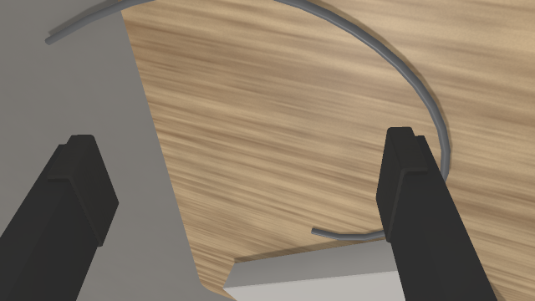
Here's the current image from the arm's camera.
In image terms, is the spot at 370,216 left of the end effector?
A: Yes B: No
B
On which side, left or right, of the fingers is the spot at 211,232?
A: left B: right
A
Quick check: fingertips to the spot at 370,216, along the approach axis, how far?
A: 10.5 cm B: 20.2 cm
A
